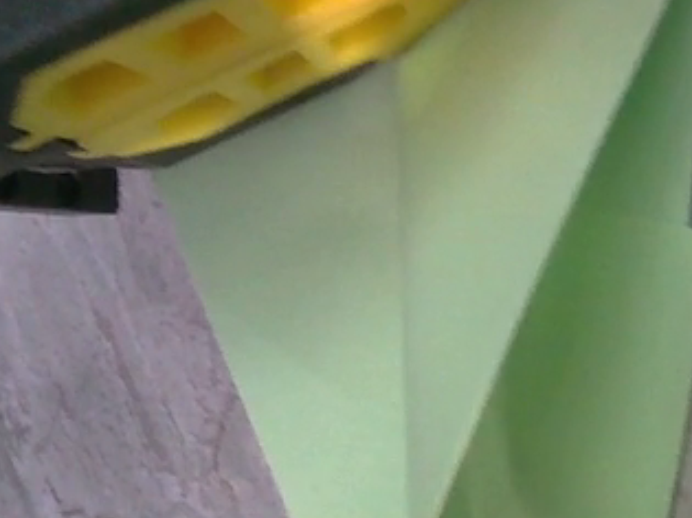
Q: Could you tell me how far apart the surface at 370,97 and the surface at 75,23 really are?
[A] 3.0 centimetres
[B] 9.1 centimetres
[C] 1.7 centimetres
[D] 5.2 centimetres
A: [D]
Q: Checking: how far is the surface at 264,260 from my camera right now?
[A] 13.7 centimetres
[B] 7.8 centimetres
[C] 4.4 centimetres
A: [A]
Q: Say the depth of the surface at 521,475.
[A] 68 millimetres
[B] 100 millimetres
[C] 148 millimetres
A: [B]
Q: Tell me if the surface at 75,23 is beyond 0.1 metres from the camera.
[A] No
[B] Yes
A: [A]
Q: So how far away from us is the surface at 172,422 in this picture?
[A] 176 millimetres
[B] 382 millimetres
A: [A]
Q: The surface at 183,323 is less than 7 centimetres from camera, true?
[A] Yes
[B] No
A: [B]
